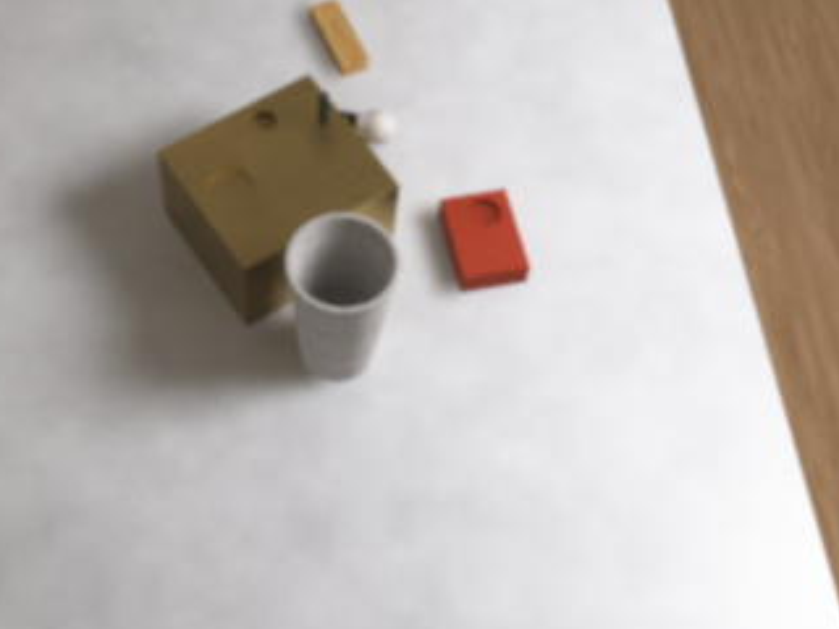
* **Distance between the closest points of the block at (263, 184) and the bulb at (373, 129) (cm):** 1.9
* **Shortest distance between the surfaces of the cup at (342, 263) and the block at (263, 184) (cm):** 1.5
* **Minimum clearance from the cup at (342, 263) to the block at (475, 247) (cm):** 6.8
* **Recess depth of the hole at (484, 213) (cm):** 0.7
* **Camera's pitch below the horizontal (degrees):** 61
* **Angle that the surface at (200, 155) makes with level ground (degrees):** 0
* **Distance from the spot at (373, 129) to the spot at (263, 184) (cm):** 12.6
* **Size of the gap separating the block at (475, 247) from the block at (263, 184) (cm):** 3.7
